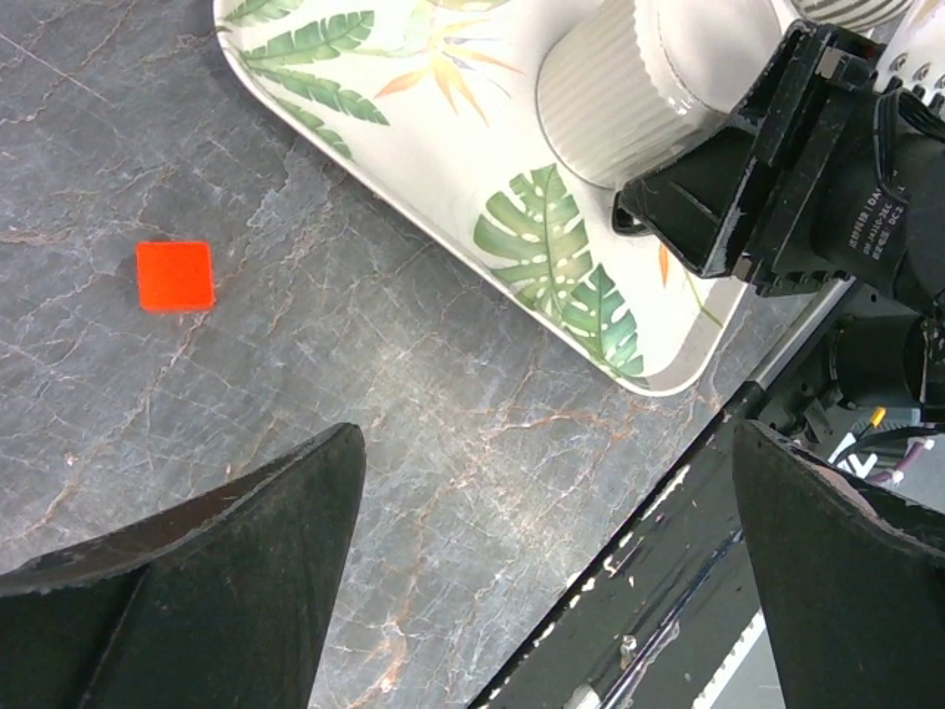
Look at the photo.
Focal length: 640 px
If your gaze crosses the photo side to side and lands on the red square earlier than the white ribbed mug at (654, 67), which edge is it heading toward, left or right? right
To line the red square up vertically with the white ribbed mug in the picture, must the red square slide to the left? no
